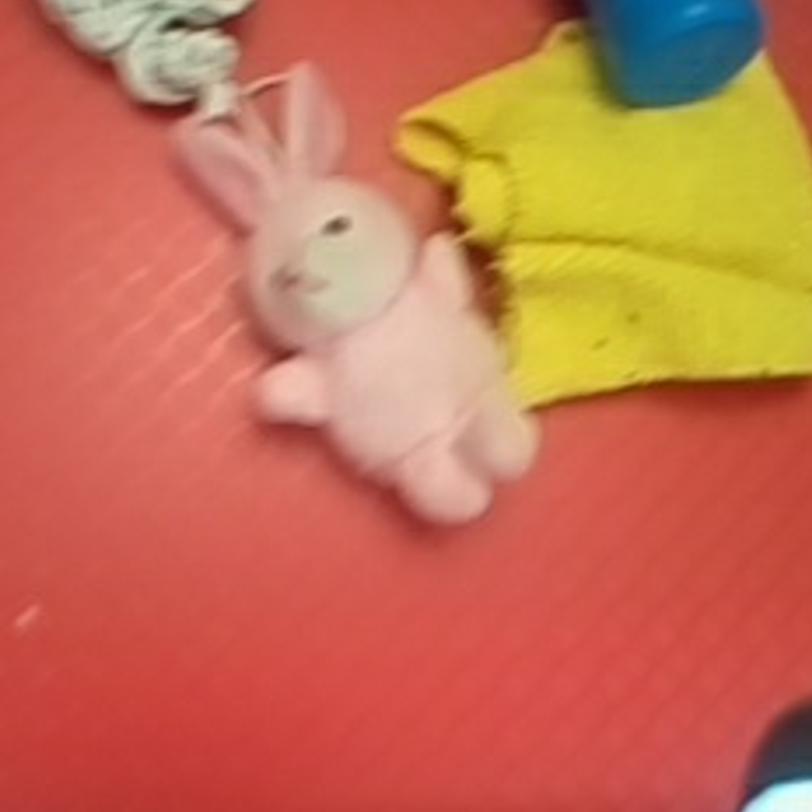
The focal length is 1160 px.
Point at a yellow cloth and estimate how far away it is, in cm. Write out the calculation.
Location: (666, 239)
Opposite edges: (549, 36), (719, 377)
Size in the image = sqrt((719 - 549)^2 + (377 - 36)^2) = 381 px
True size: about 8.9 cm
Distance from the camera = focal length * true size / size in the image = 1160 * 8.9 / 381 = 27.1 cm
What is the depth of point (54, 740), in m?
0.25
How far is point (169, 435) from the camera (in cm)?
26.1
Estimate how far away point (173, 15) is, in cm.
25.7
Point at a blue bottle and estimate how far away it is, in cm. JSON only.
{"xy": [673, 8], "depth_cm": 23.9}
